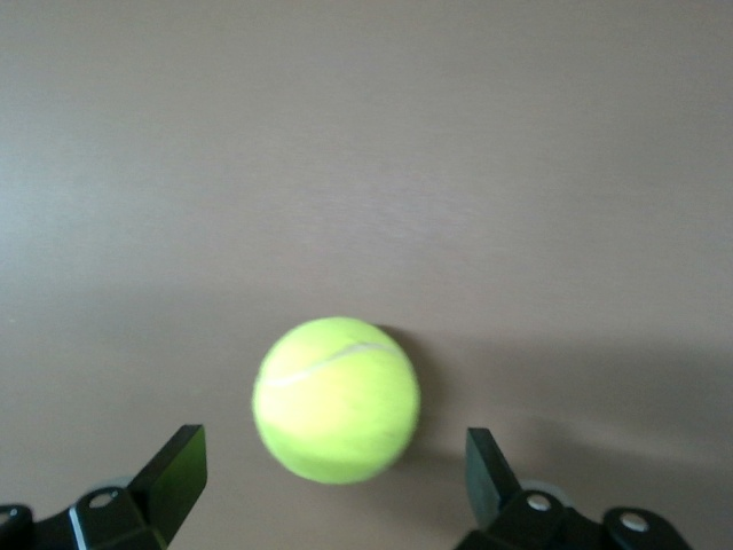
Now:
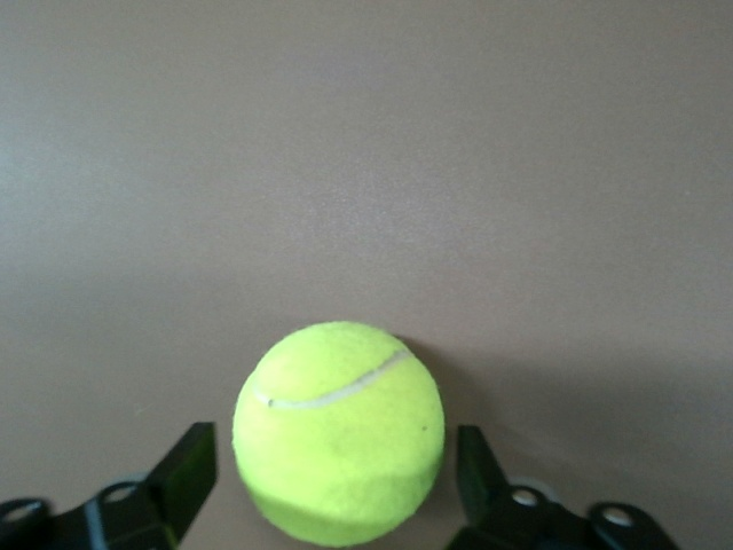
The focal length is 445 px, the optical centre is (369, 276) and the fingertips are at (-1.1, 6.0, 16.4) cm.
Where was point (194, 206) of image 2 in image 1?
[215, 220]
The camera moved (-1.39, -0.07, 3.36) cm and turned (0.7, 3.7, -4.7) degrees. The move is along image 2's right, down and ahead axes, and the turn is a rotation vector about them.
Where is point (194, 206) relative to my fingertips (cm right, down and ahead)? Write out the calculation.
Match in image 1: (215, 220)
Lens distortion: small
Corrected for the turn = (215, 220) rotated by (-0.7, -3.7, 4.7) degrees = (187, 210)
Shift in x = 187 - 194 = -7 px, too small to triangulate
Depth ≈ 19.8 cm
Right of the camera = (x - centre x) × depth / focal length = (194 - 369) × 19.8 / 445 = -7.8 cm
Down from the camera = (y - centre y) × depth / focal length = (206 - 276) × 19.8 / 445 = -3.1 cm
Offset = (right, down, depth) - fingertips = (-7.8, -3.1, 19.8) - (-1.1, 6.0, 16.4) = (-6.7, -9.1, 3.4) cm
Between the fingers? no
